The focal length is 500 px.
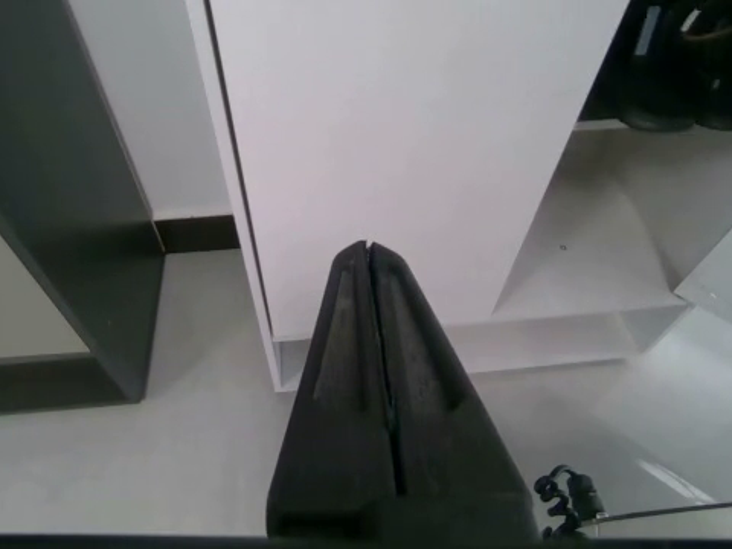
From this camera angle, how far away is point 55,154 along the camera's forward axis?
0.437 m

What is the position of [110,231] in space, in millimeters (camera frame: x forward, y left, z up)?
(549, 292, 49)

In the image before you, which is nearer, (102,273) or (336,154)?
(336,154)

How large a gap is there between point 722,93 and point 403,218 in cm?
25.9

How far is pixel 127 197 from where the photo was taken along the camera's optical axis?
617mm

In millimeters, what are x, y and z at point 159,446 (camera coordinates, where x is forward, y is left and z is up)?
(585, 251, -208)

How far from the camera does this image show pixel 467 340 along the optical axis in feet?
2.198

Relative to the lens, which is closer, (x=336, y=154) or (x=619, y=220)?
(x=336, y=154)

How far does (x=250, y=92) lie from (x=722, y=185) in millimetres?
469

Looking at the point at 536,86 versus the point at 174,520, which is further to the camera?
the point at 174,520

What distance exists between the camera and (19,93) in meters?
0.385

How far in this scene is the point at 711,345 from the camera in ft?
2.368

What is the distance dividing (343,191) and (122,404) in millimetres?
427

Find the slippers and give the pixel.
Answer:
(667,80)

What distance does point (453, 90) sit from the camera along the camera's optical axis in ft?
1.098

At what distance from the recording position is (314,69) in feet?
1.004

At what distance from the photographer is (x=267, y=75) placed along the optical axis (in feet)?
0.993

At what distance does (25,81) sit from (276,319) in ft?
0.989
